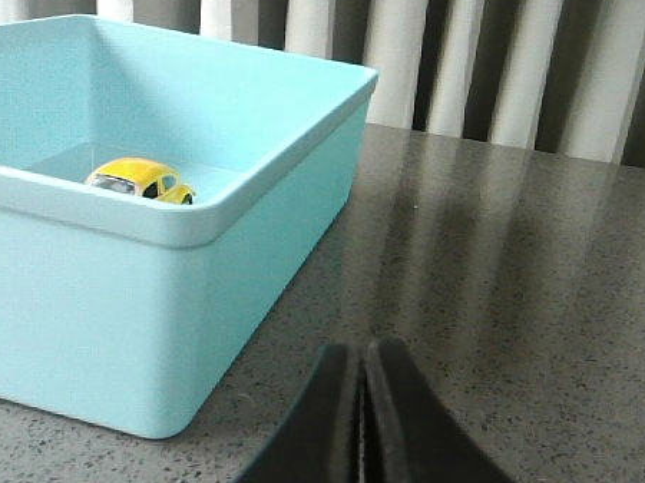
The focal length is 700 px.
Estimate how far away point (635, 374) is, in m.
0.369
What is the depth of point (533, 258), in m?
0.496
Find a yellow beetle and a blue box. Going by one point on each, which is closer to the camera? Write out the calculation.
Yellow beetle: at (135, 177), depth ~ 40.3 cm
Blue box: at (78, 300), depth ~ 24.5 cm
Depths: 24.5 < 40.3
Closer to the camera: blue box
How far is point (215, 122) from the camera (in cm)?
54.9
